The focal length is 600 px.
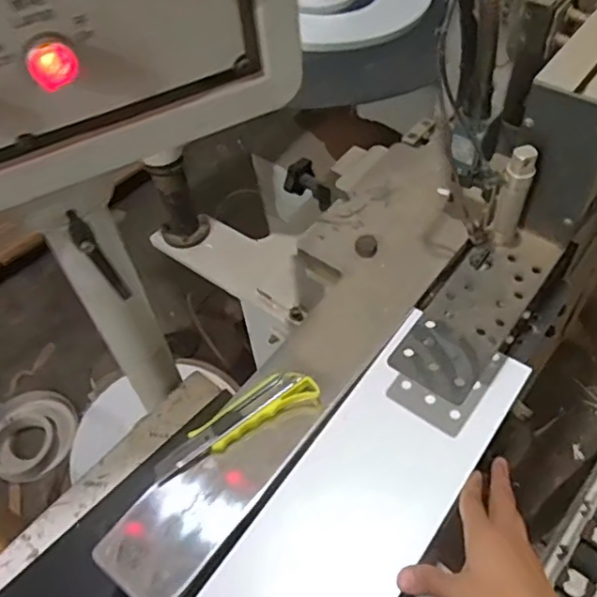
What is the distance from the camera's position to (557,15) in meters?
0.644

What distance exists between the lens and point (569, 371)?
1577mm

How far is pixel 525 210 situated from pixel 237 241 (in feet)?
2.159

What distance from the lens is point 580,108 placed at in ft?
1.744

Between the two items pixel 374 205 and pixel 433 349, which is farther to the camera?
pixel 374 205

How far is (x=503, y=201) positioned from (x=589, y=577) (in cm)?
35.3

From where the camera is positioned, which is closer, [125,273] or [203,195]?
[125,273]

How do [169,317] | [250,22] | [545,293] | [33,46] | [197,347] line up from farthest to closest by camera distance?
[169,317]
[197,347]
[545,293]
[250,22]
[33,46]

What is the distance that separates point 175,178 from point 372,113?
0.521 meters

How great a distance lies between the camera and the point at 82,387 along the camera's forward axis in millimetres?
1728

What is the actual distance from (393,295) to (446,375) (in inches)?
5.82

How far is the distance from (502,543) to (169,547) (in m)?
0.283

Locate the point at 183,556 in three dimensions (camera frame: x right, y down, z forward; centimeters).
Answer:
(-10.1, 22.6, 52.6)

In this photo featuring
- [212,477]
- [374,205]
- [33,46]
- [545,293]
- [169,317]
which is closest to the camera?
[33,46]

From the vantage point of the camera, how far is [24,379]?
67.07 inches

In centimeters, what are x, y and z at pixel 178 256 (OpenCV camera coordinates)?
(-23.5, -8.2, 117.7)

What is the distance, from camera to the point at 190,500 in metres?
0.548

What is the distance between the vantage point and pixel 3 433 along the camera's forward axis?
63.75 inches

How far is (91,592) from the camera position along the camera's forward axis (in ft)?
1.946

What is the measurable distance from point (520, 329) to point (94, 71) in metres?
0.510

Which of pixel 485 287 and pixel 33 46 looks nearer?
pixel 33 46

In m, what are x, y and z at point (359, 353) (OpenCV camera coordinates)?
(0.067, 0.060, 0.650)

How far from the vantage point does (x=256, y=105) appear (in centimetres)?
47.2
